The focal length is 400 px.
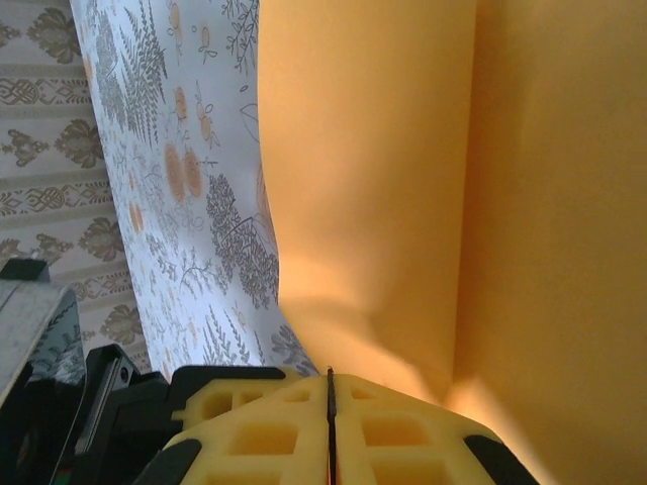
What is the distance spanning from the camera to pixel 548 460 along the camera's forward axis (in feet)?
0.265

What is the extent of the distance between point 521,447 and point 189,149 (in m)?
0.213

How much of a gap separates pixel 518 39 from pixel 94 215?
0.640 metres

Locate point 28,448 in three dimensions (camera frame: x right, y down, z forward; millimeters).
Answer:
(-68, 47, 89)

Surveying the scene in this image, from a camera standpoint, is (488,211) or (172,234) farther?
(172,234)

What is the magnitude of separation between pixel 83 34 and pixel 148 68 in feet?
0.981

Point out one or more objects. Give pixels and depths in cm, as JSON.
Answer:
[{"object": "creased sheet", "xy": [404, 152], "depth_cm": 7.3}]

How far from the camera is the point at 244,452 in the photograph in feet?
0.217

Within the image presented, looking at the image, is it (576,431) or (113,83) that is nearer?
(576,431)

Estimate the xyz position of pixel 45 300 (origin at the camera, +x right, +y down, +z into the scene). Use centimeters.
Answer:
(-6.1, 1.3, 8.4)

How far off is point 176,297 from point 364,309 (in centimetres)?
30.2

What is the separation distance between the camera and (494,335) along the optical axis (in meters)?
0.085

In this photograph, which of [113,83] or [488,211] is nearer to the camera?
[488,211]

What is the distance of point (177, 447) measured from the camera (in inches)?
2.37

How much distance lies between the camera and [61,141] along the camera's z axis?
0.547 meters

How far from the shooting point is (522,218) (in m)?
0.075

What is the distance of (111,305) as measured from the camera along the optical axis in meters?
0.615

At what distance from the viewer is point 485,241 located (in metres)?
0.082
